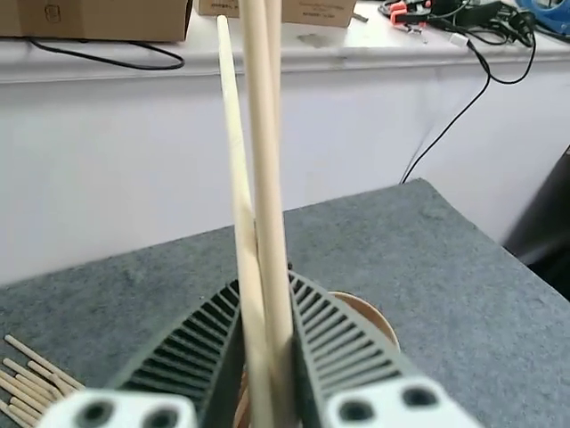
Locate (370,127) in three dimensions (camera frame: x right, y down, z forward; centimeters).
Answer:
(12.7, -12.7, 59.8)

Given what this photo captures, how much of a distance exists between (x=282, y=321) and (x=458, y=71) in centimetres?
62.1

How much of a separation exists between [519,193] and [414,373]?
113.0 centimetres

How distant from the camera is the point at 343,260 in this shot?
1.868ft

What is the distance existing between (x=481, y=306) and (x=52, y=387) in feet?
1.686

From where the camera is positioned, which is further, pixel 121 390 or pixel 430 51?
pixel 430 51

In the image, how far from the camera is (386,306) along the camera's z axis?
1.702ft

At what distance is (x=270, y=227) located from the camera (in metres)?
0.113

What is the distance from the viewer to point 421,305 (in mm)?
529

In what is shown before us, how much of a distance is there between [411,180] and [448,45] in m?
0.279

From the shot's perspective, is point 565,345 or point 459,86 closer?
point 565,345

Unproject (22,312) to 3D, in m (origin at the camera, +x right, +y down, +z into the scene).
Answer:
(-0.283, 0.107, 0.436)

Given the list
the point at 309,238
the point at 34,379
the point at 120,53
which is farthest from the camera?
the point at 309,238

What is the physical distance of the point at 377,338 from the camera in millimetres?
93

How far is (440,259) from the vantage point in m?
0.604

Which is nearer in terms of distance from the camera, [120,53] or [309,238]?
[120,53]

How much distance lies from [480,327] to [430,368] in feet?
0.347

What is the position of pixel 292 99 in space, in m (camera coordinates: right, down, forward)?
(0.010, -0.139, 0.489)

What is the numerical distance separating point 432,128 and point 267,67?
0.631 metres

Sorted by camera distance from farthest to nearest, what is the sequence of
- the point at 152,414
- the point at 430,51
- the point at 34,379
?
the point at 430,51 → the point at 34,379 → the point at 152,414

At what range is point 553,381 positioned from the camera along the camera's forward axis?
472 mm

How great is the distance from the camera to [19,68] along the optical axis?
0.299 metres

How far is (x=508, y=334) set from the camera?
0.515 m
